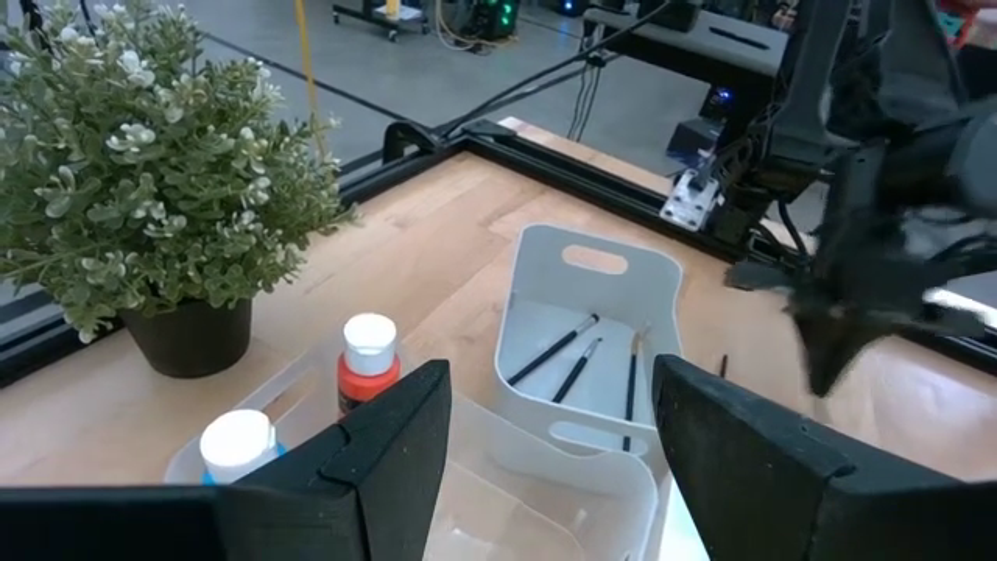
(1) Someone faces the lens and wants the potted plant. Starting from the white cap at (368, 329), which way should they reach, their left or right?
Solution: right
(2) Moving a pointer leftward across the image, is the white cap at (368, 329) reached after the potted plant?
Solution: no
(3) After turning the picture upside down, would the white cap at (368, 329) end up nearer the bottom edge than the potted plant?
Solution: no
